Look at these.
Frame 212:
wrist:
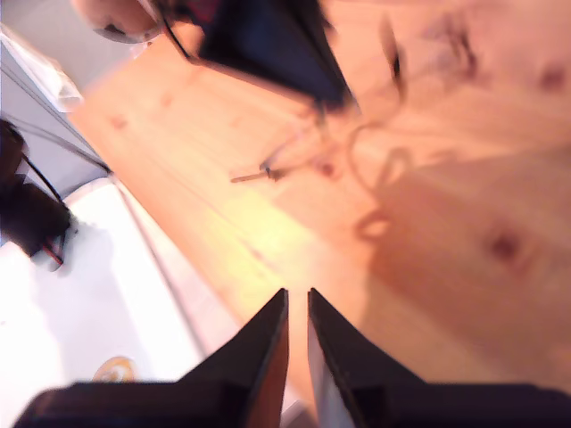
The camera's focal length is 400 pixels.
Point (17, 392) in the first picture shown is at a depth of 0.328 m.
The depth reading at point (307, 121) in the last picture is 0.419 m.
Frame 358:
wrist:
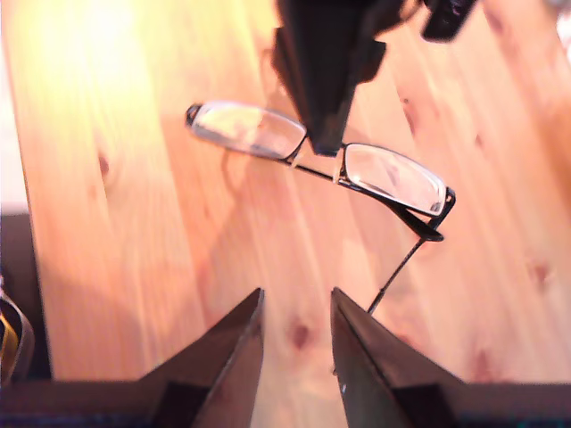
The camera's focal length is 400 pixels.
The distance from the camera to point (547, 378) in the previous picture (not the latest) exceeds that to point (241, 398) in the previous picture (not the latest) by 0.137 m.
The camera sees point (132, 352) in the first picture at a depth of 0.304 m.
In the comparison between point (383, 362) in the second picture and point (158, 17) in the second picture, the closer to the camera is point (383, 362) in the second picture.
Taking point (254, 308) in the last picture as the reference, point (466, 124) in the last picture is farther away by 0.325 m.
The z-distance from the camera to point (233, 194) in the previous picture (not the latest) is 0.397 m.
